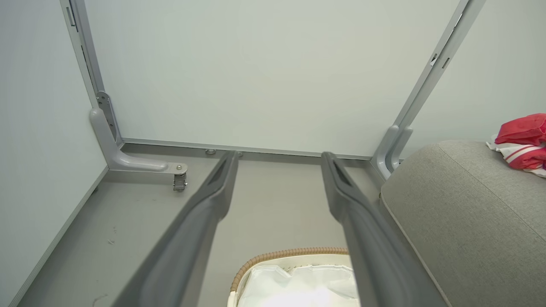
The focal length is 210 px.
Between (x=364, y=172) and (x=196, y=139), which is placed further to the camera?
(x=364, y=172)

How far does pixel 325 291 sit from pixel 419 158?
1.397 ft

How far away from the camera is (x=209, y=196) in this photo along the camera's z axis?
0.09 metres

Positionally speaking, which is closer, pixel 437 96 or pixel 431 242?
pixel 431 242

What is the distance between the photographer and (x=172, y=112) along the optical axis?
0.70m

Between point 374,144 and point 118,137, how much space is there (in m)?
1.00

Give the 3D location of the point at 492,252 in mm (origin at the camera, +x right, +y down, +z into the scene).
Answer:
(411, 170, 365)

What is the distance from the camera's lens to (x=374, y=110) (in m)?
0.78

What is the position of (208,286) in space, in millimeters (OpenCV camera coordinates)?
(-156, 297, 490)

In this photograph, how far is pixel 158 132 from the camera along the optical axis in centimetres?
74.0

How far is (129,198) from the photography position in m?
0.65

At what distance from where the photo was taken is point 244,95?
0.69 metres

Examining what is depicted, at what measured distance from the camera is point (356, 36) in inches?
23.84

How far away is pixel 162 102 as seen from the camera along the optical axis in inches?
26.49

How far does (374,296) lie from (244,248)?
58.3 cm

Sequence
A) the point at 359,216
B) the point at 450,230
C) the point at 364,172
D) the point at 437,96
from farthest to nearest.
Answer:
the point at 364,172, the point at 437,96, the point at 450,230, the point at 359,216

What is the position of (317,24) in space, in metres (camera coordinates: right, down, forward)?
(0.124, -0.390, 0.577)

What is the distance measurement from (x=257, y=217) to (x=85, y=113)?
1.804 feet

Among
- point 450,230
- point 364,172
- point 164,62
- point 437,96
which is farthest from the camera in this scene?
point 364,172

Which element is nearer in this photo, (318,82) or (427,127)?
(318,82)

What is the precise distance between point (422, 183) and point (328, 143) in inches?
15.24

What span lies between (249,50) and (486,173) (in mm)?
664

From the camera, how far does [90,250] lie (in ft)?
1.67
